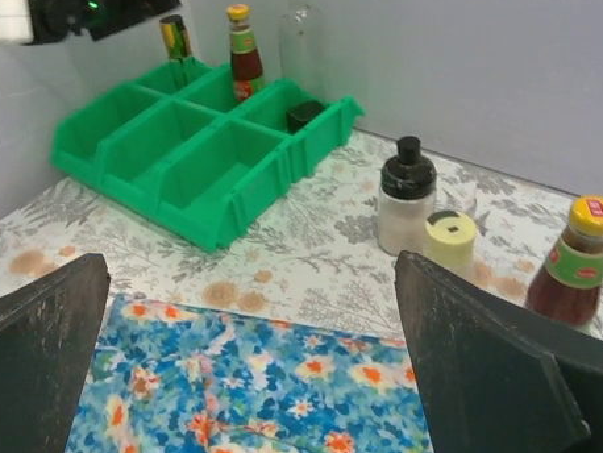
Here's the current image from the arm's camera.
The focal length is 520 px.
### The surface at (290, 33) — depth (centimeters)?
69.3cm, roughly.

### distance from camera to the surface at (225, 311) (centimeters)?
I'd estimate 56.9cm.

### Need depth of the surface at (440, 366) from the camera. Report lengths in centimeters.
Approximately 11.9cm.

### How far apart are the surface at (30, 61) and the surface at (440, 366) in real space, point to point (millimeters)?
Straight line: 789mm.

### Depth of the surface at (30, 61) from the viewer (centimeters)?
It's roughly 71.9cm from the lens.

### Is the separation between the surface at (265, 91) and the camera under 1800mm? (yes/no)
Yes

